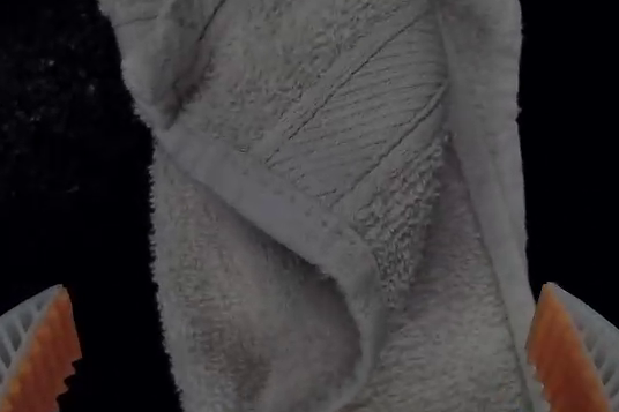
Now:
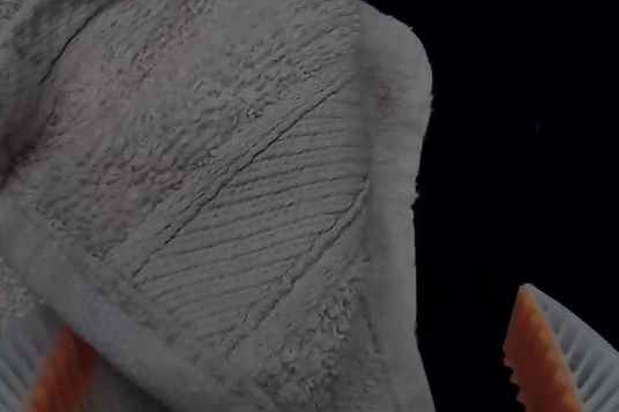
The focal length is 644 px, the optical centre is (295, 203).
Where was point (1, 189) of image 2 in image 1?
[173, 121]
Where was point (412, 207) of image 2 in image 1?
[516, 120]
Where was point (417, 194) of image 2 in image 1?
[519, 109]
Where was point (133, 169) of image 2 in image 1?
[266, 91]
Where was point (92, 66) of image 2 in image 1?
[236, 25]
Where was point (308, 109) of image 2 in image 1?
[390, 39]
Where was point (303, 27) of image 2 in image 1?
out of view
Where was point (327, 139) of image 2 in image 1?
[405, 59]
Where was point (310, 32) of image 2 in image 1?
out of view
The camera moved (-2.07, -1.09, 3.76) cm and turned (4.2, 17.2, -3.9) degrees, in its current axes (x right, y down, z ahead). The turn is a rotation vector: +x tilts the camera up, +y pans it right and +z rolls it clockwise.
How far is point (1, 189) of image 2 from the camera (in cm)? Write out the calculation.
Same point in image 1: (173, 121)
Lens distortion: too large to triangulate
Depth by eye ≈ 10.1 cm
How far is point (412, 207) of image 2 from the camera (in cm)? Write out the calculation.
Same point in image 1: (516, 120)
Lens distortion: too large to triangulate
Depth by eye ≈ 18.2 cm
